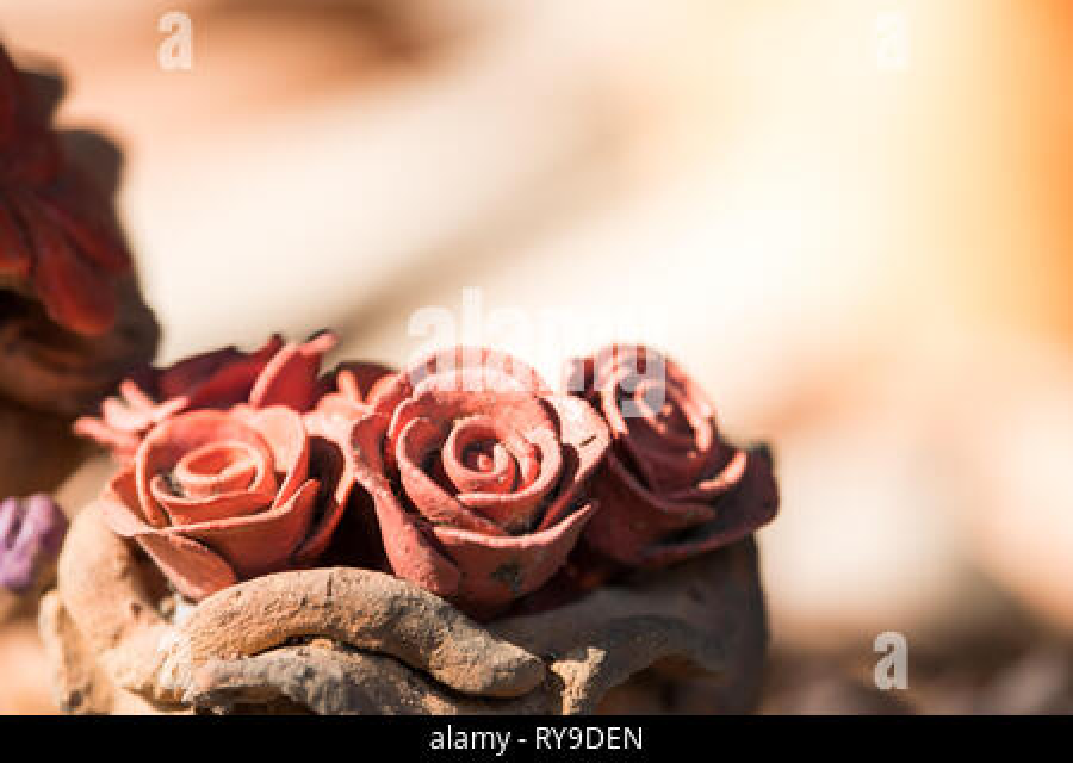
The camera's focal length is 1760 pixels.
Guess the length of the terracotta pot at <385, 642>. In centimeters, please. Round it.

~12 cm

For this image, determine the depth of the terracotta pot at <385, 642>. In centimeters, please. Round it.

~28 cm

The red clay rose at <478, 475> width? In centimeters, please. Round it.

~4 cm

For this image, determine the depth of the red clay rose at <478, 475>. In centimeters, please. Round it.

~29 cm

